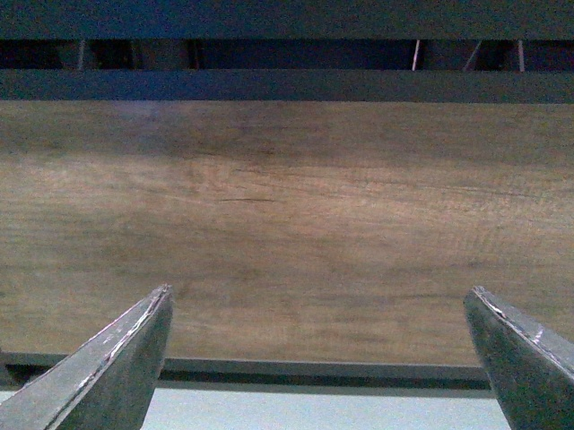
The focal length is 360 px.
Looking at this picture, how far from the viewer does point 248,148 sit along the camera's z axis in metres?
0.365

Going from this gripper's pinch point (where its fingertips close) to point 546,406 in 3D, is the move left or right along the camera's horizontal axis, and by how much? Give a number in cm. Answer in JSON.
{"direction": "right", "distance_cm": 4.6}

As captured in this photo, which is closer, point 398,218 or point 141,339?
point 141,339

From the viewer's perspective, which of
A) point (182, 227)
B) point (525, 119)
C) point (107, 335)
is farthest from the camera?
point (182, 227)

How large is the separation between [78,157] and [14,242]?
158mm

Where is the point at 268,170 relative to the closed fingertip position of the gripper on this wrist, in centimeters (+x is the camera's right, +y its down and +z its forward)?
(-2.7, -7.4, 27.5)

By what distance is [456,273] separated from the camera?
0.434 meters

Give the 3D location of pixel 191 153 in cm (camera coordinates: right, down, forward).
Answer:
(-9.9, -6.8, 37.0)

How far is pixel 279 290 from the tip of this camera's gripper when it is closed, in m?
0.370

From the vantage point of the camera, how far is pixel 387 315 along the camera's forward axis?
0.486m

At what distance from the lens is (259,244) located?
425 mm

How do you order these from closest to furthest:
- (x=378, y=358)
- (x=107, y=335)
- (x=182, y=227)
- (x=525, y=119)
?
(x=107, y=335), (x=525, y=119), (x=182, y=227), (x=378, y=358)

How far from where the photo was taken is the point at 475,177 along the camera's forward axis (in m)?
0.370

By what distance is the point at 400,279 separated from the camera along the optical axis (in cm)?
44.3

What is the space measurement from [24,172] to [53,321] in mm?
230

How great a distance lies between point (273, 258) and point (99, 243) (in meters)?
0.212

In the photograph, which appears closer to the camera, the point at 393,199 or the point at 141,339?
the point at 141,339

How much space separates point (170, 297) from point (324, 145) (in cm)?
28.5

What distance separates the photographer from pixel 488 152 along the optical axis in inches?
14.02

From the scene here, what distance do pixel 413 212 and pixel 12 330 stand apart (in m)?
0.570

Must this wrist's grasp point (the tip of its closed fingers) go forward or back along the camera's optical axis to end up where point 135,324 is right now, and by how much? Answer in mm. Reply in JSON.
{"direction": "back", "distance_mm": 21}

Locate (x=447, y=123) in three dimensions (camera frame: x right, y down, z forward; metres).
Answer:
(0.154, -0.093, 0.343)

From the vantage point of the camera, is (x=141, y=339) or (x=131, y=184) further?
(x=131, y=184)

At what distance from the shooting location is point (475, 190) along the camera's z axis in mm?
378

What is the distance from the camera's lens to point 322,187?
0.383 metres

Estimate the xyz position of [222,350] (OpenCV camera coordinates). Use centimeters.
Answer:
(-9.6, 19.7, 53.4)

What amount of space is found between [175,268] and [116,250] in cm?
7.4
